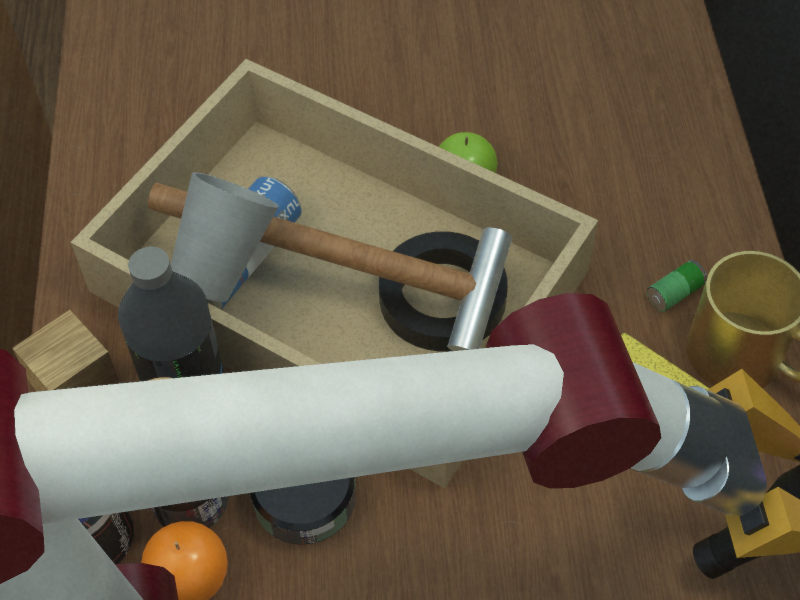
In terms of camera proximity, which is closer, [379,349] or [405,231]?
[379,349]

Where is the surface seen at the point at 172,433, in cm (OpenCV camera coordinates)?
(-10.9, 6.4, 60.2)

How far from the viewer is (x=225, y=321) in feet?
3.43

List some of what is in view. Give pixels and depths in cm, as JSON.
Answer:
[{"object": "hammer", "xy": [389, 264], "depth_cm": 108.4}, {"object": "battery", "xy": [676, 285], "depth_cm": 112.2}]

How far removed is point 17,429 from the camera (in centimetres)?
56.8

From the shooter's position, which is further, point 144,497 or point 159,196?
point 159,196

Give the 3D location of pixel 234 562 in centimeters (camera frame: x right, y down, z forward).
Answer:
(-13.2, 21.0, 100.6)

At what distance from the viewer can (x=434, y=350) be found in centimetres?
111.2

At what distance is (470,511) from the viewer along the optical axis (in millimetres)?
1028

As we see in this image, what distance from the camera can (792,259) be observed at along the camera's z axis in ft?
5.05

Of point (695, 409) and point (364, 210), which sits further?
point (364, 210)

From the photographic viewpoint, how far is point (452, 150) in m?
1.18

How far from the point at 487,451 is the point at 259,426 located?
149 millimetres

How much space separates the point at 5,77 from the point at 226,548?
1.06 m

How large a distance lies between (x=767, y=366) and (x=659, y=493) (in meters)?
0.14

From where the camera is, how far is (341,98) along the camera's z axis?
128.9 cm

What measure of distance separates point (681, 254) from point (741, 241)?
6.0 centimetres

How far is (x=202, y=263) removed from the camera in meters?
1.03
